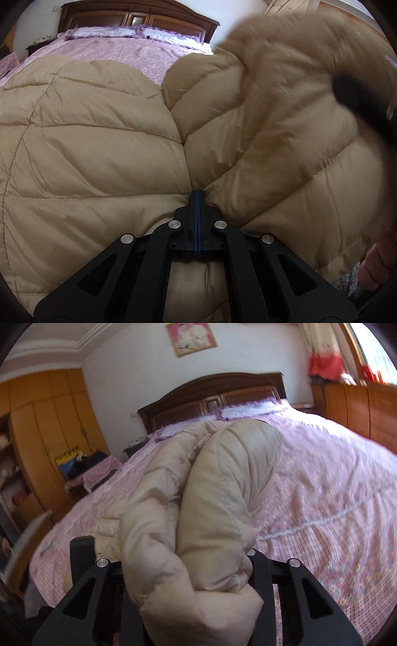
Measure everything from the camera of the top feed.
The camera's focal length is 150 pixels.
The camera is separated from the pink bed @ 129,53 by 45.0 centimetres.
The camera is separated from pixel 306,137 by 6.5 centimetres.
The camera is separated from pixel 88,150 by 8.0 centimetres.
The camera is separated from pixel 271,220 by 7.1 centimetres.
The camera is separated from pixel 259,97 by 9.4 centimetres.
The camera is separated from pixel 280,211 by 7.0 centimetres.
